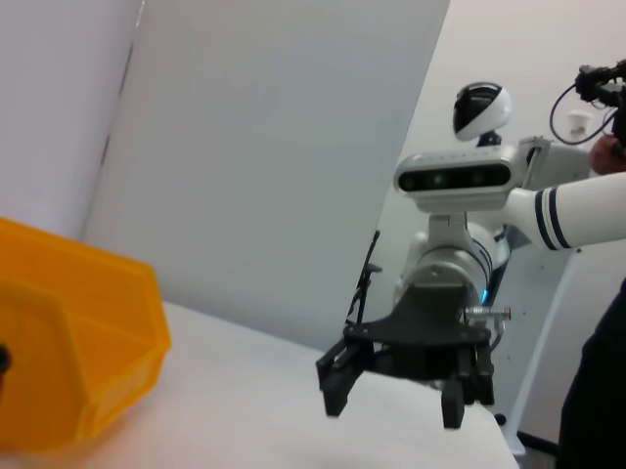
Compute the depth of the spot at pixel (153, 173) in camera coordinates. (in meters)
~0.84m
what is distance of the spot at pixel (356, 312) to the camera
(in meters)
~2.62m
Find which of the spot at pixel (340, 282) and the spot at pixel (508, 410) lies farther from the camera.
the spot at pixel (508, 410)
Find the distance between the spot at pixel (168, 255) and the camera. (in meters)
~0.85m
